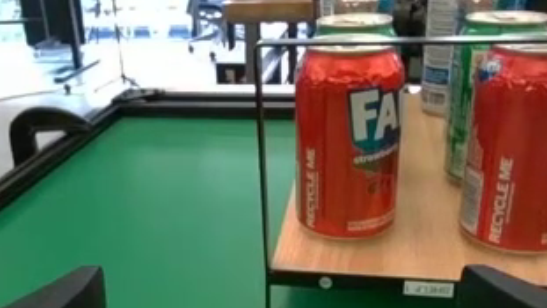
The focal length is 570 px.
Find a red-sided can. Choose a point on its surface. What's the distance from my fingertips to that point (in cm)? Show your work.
Where the fingertips would meet: at (283, 292), depth ≈ 11.0 cm
Red-sided can: at (539, 81), depth ≈ 29.9 cm
Forward = object depth - fingertip depth = 29.9 - 11.0 = 18.9 cm
Right of the fingertips ≈ 15.3 cm
Down from the fingertips ≈ -7.7 cm
Distance = √(forward² + right² + down²) = √(18.9² + 15.3² + (-7.7)²) = 25.5 cm
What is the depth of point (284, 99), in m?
0.81
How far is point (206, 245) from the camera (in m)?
0.47
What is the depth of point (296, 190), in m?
0.39
